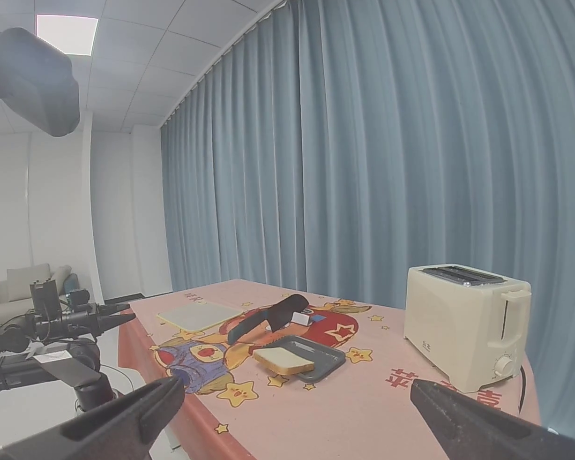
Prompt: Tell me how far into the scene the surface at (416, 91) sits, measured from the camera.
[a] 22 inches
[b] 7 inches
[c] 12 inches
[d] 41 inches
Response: [d] 41 inches

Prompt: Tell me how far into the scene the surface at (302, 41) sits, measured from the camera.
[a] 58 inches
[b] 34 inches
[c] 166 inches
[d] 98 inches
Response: [a] 58 inches

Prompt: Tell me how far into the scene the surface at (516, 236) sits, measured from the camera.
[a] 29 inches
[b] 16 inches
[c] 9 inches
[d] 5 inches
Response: [a] 29 inches

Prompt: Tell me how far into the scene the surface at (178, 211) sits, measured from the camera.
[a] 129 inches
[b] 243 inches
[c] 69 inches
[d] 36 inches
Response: [a] 129 inches

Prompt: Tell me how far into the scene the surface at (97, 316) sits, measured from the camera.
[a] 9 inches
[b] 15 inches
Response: [b] 15 inches

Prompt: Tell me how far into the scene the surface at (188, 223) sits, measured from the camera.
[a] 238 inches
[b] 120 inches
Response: [b] 120 inches

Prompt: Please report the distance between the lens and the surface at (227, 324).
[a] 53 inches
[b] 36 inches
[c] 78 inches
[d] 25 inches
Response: [d] 25 inches

